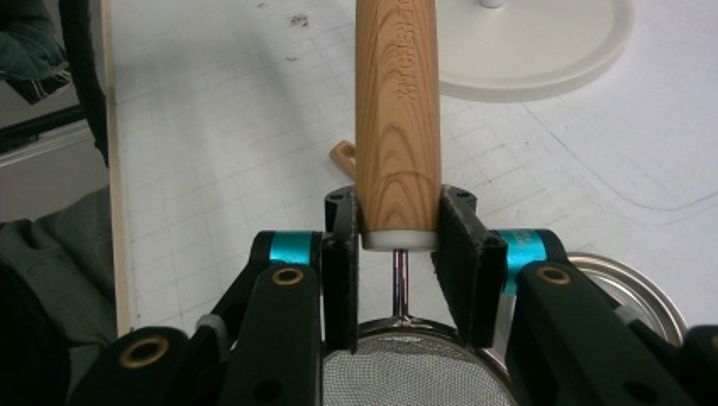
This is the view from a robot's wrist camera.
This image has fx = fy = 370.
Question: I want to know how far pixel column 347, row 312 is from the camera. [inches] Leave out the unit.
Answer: 3.0

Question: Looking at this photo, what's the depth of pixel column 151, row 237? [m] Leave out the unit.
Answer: 0.224

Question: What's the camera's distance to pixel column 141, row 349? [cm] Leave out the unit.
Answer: 5.3

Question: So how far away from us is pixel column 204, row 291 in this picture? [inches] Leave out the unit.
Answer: 7.9

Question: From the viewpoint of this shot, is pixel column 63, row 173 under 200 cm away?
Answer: Yes.

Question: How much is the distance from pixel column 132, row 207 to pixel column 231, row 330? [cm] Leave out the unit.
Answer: 21.1

